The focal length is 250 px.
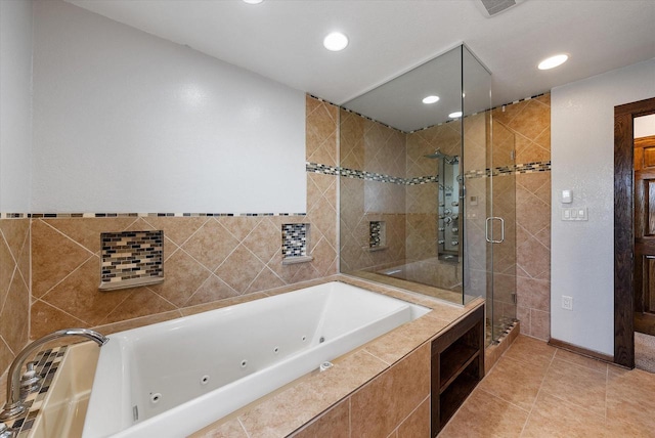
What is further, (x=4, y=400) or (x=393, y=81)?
(x=393, y=81)

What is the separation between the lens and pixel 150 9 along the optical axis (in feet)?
4.57

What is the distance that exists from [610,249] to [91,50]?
3.87 metres

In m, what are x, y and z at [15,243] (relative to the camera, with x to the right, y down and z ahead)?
(-1.40, 0.11, 1.10)

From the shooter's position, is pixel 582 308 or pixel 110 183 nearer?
pixel 110 183

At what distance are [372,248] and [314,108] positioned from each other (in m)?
1.54

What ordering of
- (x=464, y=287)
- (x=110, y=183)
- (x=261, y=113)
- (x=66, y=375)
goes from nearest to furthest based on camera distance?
(x=66, y=375) → (x=110, y=183) → (x=464, y=287) → (x=261, y=113)

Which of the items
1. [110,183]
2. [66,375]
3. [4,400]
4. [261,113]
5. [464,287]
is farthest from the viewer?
[261,113]

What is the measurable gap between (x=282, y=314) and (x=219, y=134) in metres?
1.43

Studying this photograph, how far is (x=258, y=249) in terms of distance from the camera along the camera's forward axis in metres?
2.04

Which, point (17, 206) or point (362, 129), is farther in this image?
point (362, 129)

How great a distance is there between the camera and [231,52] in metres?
1.77

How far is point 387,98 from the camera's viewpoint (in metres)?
2.38

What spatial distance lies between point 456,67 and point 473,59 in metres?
0.21

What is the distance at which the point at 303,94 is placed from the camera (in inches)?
92.6

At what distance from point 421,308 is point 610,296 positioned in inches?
66.1

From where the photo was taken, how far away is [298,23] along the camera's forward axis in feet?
4.92

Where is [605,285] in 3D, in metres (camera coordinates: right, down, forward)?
(2.28, 0.54, 2.02)

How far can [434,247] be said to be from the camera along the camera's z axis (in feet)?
7.51

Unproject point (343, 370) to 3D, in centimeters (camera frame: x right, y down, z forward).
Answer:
(7, 63, 102)

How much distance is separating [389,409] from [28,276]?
6.08 feet

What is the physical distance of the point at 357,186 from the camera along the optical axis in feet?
8.73

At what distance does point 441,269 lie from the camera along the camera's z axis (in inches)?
82.1
